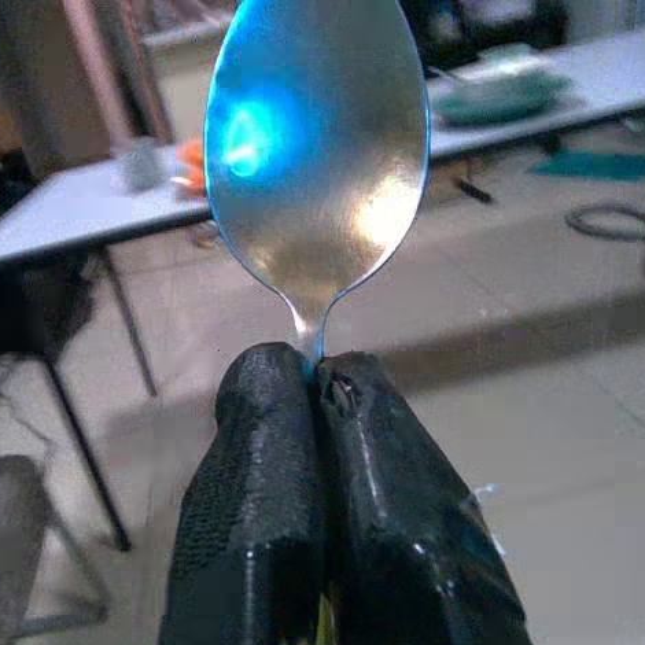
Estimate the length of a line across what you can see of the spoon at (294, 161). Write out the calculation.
Actual size ≈ 4.6 cm
Endpoints: (205, 161), (427, 161)
Size in the image = 427 − 205 = 222 px
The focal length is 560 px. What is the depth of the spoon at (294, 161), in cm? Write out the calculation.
Depth = focal length × actual size / size in the image = 560 × 4.6 / 222 = 11.6 cm
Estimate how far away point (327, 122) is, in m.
0.111
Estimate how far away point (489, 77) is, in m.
0.810
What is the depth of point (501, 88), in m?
0.802
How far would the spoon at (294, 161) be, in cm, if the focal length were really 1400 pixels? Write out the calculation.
Depth = focal length × actual size / size in the image = 1400 × 4.6 / 222 = 29.0 cm
